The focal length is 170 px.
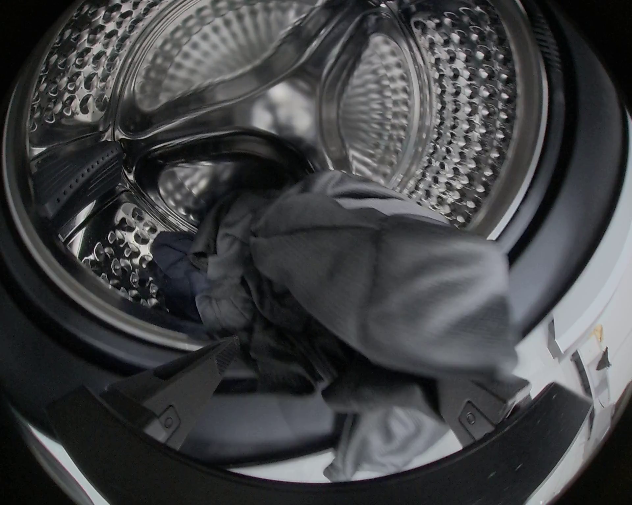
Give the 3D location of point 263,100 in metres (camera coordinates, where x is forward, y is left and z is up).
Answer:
(0.149, 0.059, 0.174)

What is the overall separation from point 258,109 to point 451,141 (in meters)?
0.282

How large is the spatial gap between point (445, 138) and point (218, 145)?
341 millimetres

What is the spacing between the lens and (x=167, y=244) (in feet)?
0.577

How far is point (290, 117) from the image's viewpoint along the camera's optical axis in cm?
17.1

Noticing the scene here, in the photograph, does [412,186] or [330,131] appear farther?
[412,186]

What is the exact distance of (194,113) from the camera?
14.5cm

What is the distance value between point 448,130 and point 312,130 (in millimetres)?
219

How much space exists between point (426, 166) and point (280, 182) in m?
0.258

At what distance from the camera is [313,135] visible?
0.195 m

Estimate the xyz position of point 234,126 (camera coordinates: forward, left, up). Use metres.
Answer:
(0.165, 0.097, 0.152)

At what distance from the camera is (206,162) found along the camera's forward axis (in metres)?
0.201

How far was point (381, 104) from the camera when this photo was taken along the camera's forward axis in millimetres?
211

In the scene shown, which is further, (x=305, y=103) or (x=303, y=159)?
(x=303, y=159)

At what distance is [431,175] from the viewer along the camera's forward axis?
0.810ft

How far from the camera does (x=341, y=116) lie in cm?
19.6

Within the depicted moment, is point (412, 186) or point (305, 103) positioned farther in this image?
point (412, 186)
